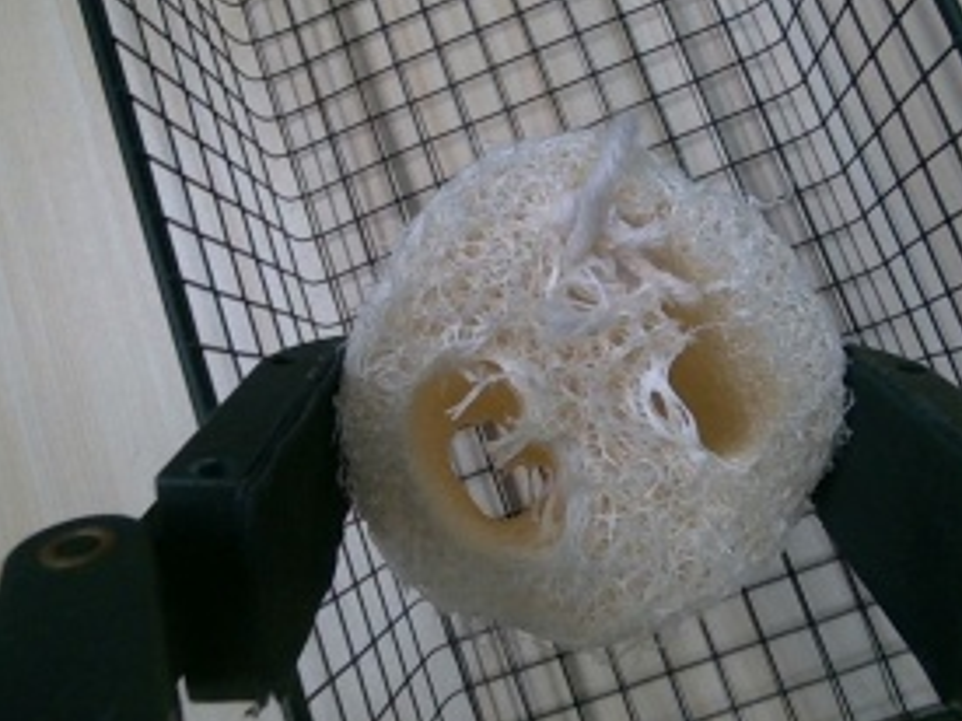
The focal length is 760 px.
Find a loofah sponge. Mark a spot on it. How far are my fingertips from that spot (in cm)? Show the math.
Where the fingertips would meet: pixel (569, 376), depth ≈ 11.2 cm
Loofah sponge: pixel (596, 323), depth ≈ 7.7 cm
Ahead = object depth - fingertip depth = 7.7 - 11.2 = -3.5 cm
Right of the fingertips ≈ 0.0 cm
Down from the fingertips ≈ -0.7 cm
Distance = √(ahead² + right² + down²) = √((-3.5)² + 0.0² + (-0.7)²) = 3.6 cm
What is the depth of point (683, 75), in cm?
21.1
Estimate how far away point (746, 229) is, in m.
0.080
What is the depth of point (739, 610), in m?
0.194
